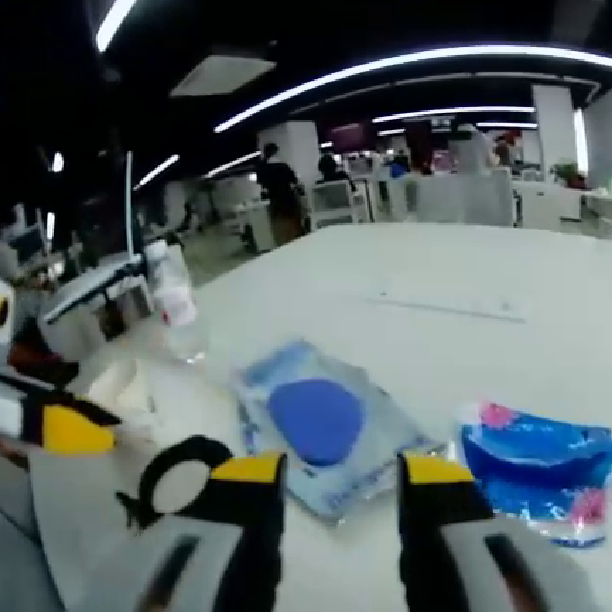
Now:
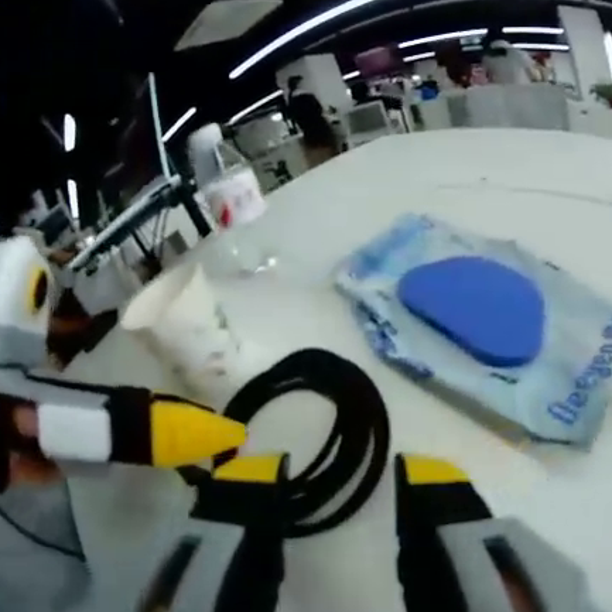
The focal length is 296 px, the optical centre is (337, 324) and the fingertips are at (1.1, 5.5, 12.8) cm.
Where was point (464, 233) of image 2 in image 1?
[329, 358]
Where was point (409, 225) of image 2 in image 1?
[291, 348]
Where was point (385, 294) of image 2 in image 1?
[260, 402]
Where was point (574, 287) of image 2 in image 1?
[393, 410]
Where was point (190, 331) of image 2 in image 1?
[131, 412]
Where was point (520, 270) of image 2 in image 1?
[357, 394]
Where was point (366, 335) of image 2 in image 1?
[241, 430]
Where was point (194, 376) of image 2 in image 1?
[131, 441]
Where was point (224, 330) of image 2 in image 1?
[153, 413]
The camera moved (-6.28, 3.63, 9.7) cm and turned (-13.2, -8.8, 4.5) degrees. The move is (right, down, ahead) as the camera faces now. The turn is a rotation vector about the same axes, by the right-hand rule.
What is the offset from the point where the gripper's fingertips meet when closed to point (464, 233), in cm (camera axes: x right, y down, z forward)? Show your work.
Same point in image 1: (329, 358)
Lens distortion: too large to triangulate
Depth ≈ 22.0 cm
Right of the camera ≈ 10.5 cm
Down from the camera ≈ -7.5 cm
From the fingertips = (right, down, depth) - fingertips = (10.5, -7.5, 22.0) - (1.1, 5.5, 12.8) = (9.4, -13.0, 9.2) cm
Is that point where the fingertips would close? no
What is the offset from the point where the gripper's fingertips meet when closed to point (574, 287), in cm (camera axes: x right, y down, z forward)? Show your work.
Same point in image 1: (393, 410)
Lens distortion: too large to triangulate
Depth ≈ 14.3 cm
Right of the camera ≈ 15.1 cm
Down from the camera ≈ -2.4 cm
From the fingertips = (right, down, depth) - fingertips = (15.1, -2.4, 14.3) - (1.1, 5.5, 12.8) = (14.0, -7.9, 1.5) cm
Is that point where the fingertips would close? no
